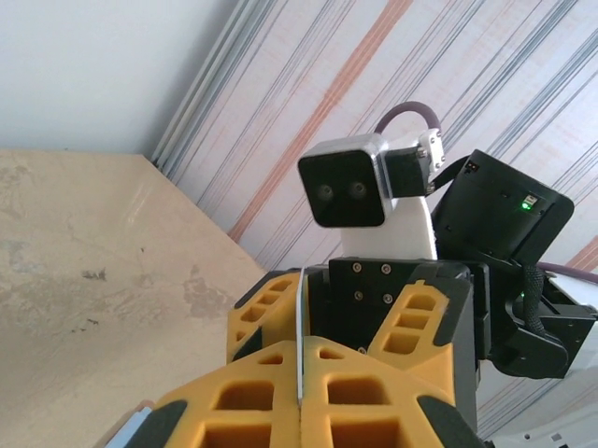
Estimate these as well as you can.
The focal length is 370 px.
Question: From where this photo was taken, how far away is the point at column 537, row 38 in centimetres? A rough figure will do.
Answer: 59 cm

Question: Compare the depth of the point at column 312, row 206 and the point at column 324, row 257; which is closer to the camera?
Answer: the point at column 312, row 206

Question: Please tell me the depth of the point at column 445, row 28 as seen from the camera. Answer in centimetres. A rough figure will do.
Answer: 64 cm

